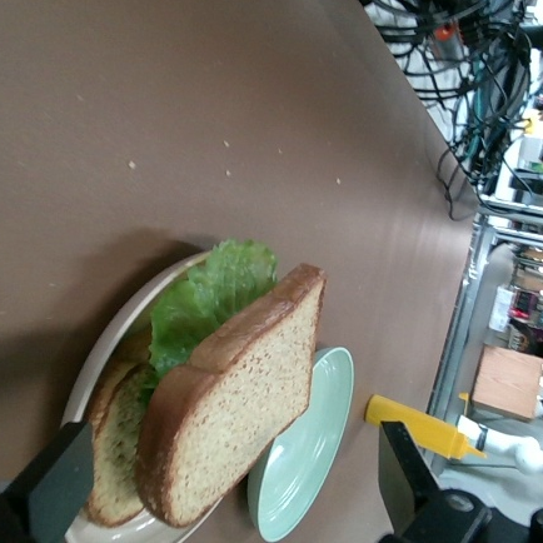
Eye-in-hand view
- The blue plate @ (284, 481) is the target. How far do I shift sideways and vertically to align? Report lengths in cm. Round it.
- 3cm right and 21cm down
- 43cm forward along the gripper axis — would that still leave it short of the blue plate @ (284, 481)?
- nope
